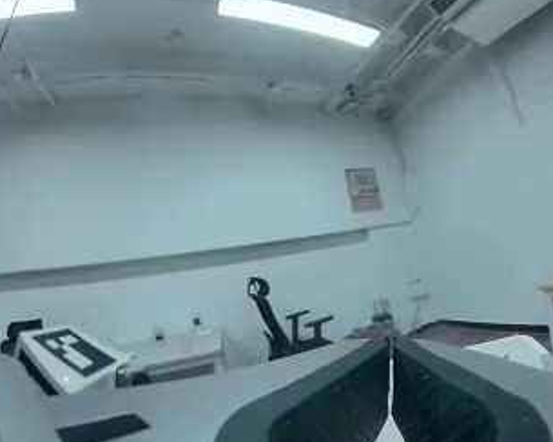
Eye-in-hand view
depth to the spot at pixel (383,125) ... 352.3 centimeters
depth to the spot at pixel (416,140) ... 311.3 centimeters
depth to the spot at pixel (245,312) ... 279.3 centimeters
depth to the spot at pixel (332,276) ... 302.1 centimeters
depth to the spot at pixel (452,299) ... 279.8 centimeters
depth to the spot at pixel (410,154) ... 325.1 centimeters
